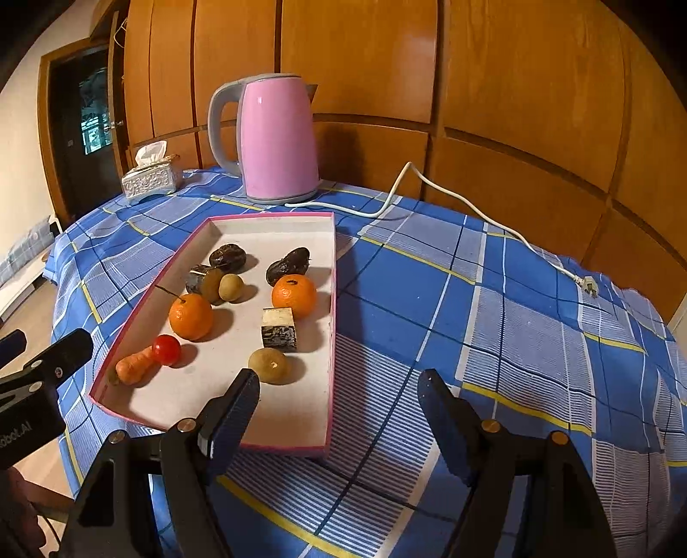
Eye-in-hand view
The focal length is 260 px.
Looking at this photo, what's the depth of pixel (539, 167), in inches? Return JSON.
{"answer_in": 13.2}
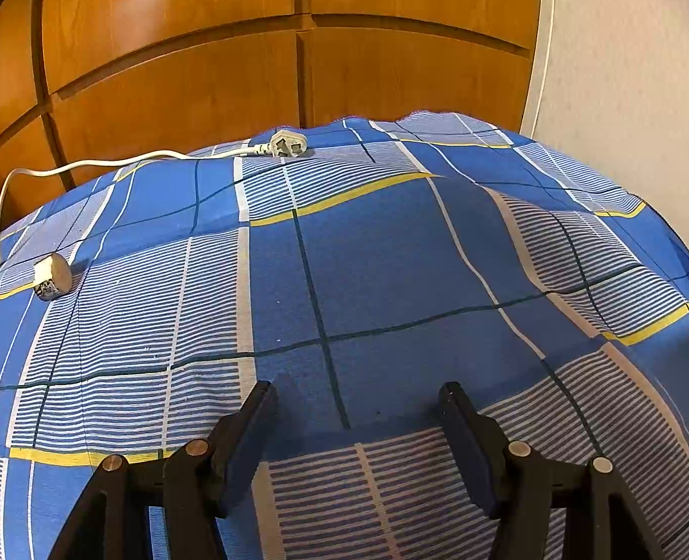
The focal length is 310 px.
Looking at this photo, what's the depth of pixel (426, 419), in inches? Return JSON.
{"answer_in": 4.3}
